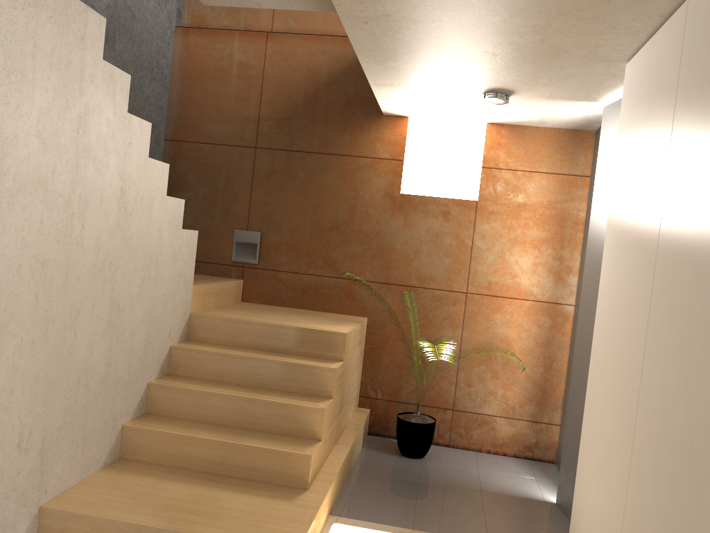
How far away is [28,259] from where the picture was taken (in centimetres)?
242

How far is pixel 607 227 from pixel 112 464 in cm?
280

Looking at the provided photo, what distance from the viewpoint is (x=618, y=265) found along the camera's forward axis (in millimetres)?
2766

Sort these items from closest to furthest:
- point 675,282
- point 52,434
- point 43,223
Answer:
point 675,282, point 43,223, point 52,434

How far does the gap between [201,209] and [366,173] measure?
55.0 inches

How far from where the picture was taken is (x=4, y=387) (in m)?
2.37

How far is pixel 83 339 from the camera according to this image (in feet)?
9.37

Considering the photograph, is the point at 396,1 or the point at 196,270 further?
the point at 196,270

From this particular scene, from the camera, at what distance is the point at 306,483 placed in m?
3.16

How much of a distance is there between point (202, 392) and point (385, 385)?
1.76 meters

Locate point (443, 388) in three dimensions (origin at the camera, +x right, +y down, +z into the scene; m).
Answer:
(0.69, 0.95, 4.79)

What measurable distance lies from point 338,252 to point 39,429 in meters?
2.70

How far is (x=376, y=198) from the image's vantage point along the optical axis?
4.84 metres

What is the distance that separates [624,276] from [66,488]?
8.86 ft

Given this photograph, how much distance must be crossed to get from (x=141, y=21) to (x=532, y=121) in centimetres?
298

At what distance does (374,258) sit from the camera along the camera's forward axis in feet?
15.9

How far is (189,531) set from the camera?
2595 millimetres

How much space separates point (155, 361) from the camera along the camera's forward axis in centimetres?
362

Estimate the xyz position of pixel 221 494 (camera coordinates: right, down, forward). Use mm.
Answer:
(-650, 1109, 2994)

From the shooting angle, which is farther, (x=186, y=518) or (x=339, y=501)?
(x=339, y=501)

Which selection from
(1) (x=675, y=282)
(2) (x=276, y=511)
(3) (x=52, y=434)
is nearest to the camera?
(1) (x=675, y=282)

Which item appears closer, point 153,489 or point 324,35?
point 153,489

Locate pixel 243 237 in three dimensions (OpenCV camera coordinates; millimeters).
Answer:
(-909, -234, 4991)
